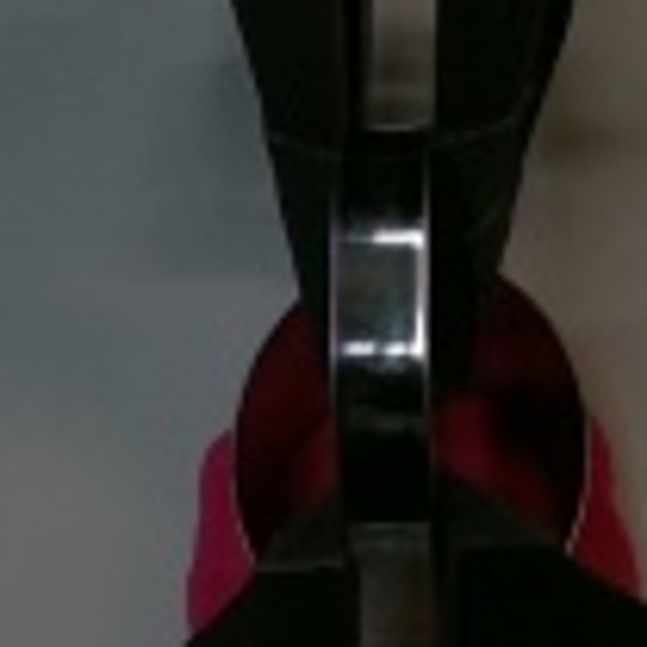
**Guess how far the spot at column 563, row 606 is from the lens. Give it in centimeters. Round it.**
11 cm.

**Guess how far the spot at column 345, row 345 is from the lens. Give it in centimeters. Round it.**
11 cm.

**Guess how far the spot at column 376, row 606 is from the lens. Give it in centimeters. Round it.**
12 cm.

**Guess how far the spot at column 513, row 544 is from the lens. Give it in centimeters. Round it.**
12 cm.

